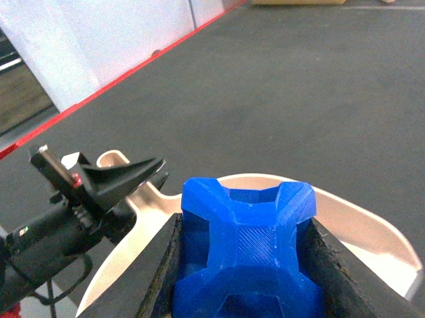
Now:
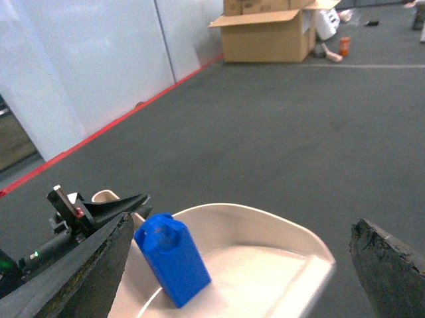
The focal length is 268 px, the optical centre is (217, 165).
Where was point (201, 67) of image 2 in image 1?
[225, 10]
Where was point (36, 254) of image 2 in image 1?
[26, 229]
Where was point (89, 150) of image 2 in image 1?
[103, 102]
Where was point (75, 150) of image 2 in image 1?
[88, 103]
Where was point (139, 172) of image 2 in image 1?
[156, 129]
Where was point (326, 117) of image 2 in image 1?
[373, 71]
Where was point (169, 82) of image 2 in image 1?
[189, 27]
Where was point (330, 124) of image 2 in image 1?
[377, 79]
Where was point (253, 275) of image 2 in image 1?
hidden
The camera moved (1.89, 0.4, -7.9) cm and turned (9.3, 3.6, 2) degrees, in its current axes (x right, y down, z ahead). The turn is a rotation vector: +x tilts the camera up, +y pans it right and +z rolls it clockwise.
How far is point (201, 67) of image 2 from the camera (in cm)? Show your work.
Match in image 1: (225, 10)
Lens distortion: small
Corrected for the turn = (225, 10) rotated by (-9.3, -3.6, -2) degrees = (204, 64)
Shift in x = 204 − 201 = 3 px, too small to triangulate
Depth ≈ 169.0 cm
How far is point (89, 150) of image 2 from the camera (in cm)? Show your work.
Match in image 1: (103, 102)
Lens distortion: small
Corrected for the turn = (103, 102) rotated by (-9.3, -3.6, -2) degrees = (84, 150)
Shift in x = 84 − 89 = -5 px, too small to triangulate
Depth ≈ 99.8 cm
